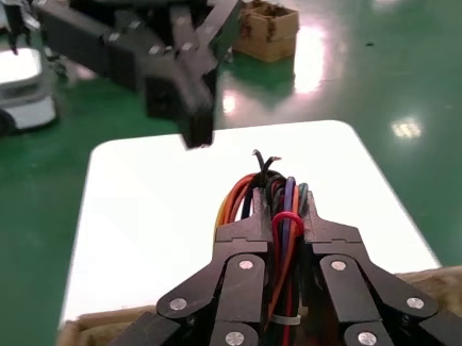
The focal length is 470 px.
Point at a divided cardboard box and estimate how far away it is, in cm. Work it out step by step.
Pixel: (269, 21)
Edge pixels: (258, 58), (277, 6)
Apparent size = sqrt((277 - 258)^2 + (58 - 6)^2) = 55 px
True size: about 34.1 cm
Depth = focal length * true size / apparent size = 470 * 34.1 / 55 = 291.4 cm
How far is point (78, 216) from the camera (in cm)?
195.0
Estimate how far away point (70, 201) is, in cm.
202.1
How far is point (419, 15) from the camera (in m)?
3.679
